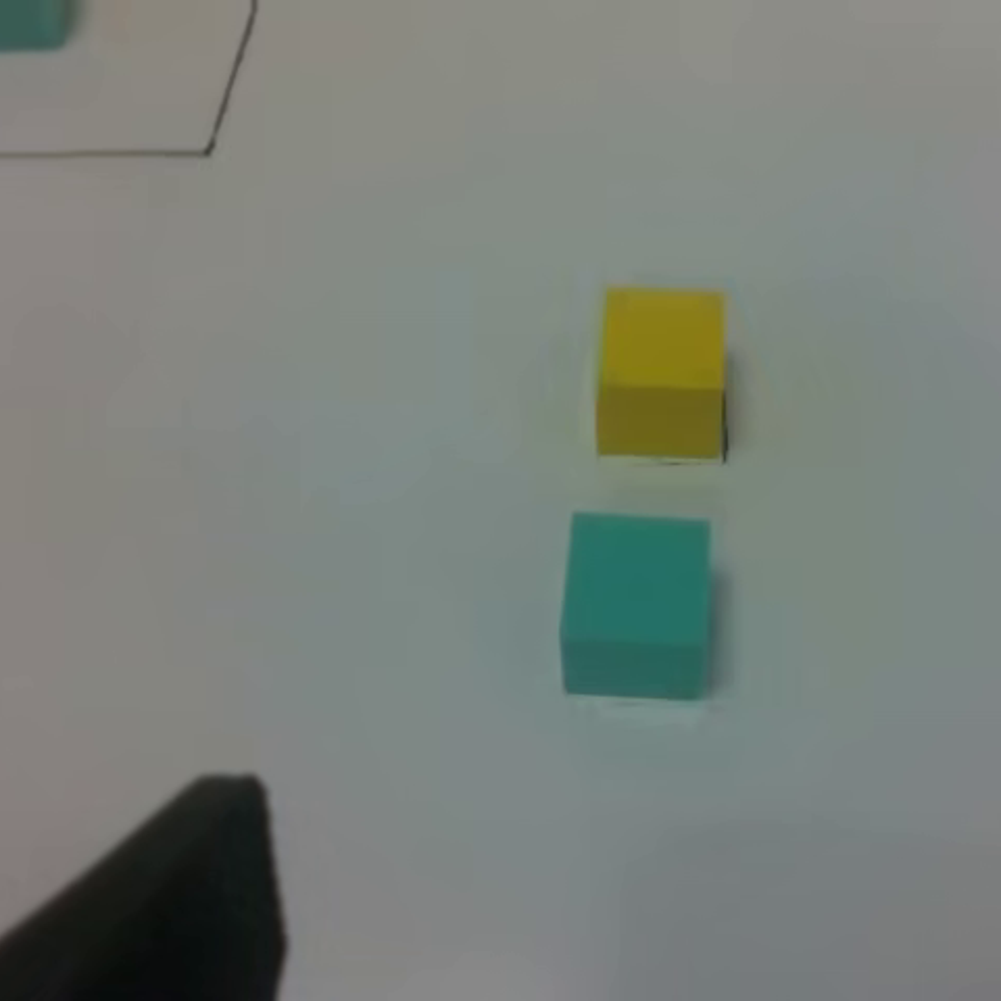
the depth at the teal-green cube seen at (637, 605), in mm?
roughly 353 millimeters
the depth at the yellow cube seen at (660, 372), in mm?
roughly 399 millimeters
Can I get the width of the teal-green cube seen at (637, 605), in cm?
roughly 4.1 centimeters
